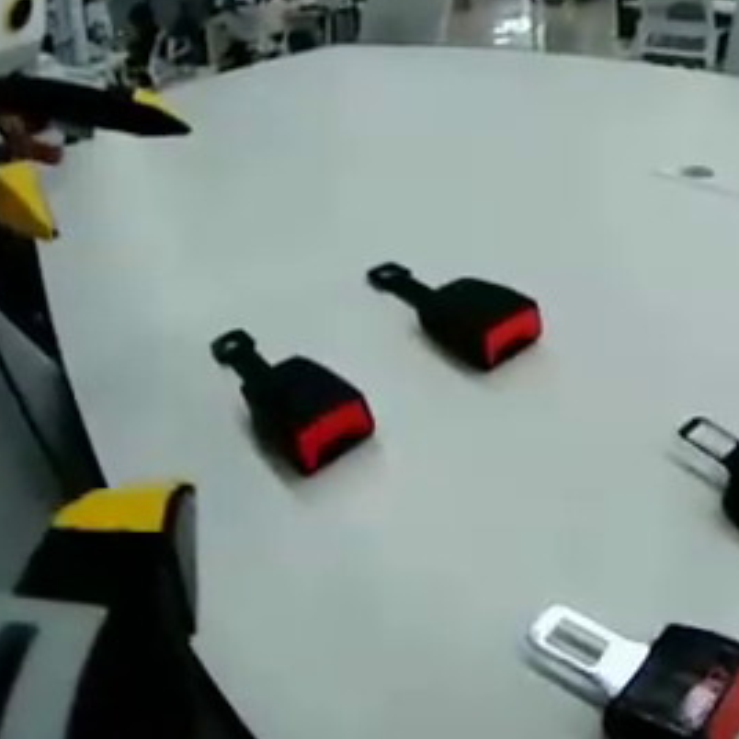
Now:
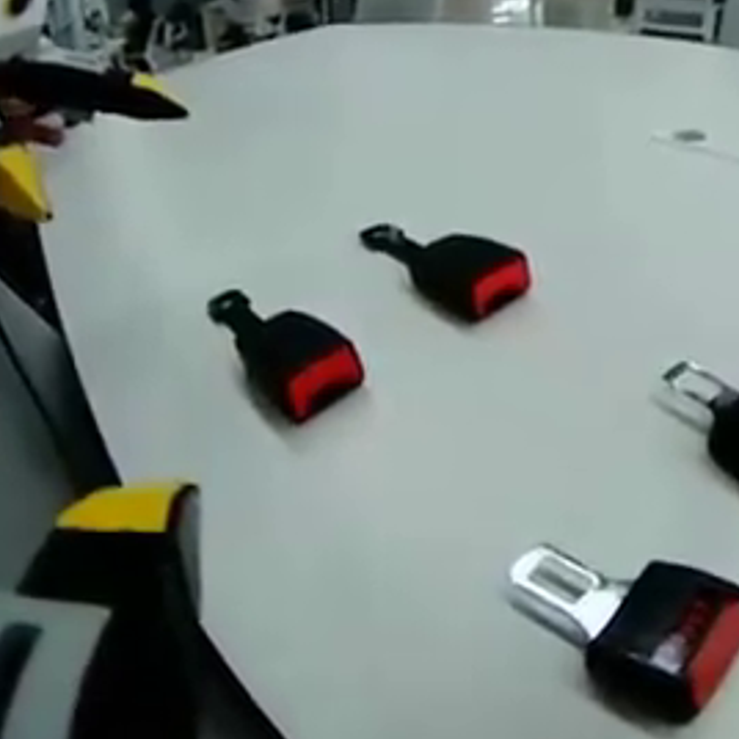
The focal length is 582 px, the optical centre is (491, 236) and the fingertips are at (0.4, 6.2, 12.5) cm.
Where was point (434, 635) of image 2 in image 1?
[450, 693]
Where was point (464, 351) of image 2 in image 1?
[475, 401]
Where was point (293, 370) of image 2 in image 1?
[303, 422]
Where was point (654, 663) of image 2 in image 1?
[670, 724]
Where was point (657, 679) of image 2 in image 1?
out of view
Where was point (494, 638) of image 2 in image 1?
[510, 696]
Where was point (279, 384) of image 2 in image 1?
[288, 435]
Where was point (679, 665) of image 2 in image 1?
[695, 726]
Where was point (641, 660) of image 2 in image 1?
[656, 720]
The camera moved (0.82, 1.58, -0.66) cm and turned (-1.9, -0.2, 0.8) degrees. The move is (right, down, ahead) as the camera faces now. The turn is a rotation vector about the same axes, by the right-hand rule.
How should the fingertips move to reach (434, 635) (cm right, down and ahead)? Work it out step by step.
Same point in image 1: (450, 693)
Lens distortion: too large to triangulate
Estimated depth ≈ 17.5 cm
Right of the camera ≈ -2.1 cm
Down from the camera ≈ 14.6 cm
Offset = (right, down, depth) − fingertips = (-2.1, 14.6, 17.5) − (0.4, 6.2, 12.5) = (-2.5, 8.4, 5.0) cm
Would the fingertips close on that exact spot? no
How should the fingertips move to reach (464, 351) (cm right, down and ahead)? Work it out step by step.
Same point in image 1: (475, 401)
Lens distortion: too large to triangulate
Estimated depth ≈ 32.3 cm
Right of the camera = (x − centre x) × depth / focal length = (464 − 491) × 32.3 / 582 = -1.5 cm
Down from the camera = (y − centre y) × depth / focal length = (351 − 236) × 32.3 / 582 = 6.4 cm
Offset = (right, down, depth) − fingertips = (-1.5, 6.4, 32.3) − (0.4, 6.2, 12.5) = (-1.9, 0.2, 19.8) cm
Would the fingertips close on that exact spot? no
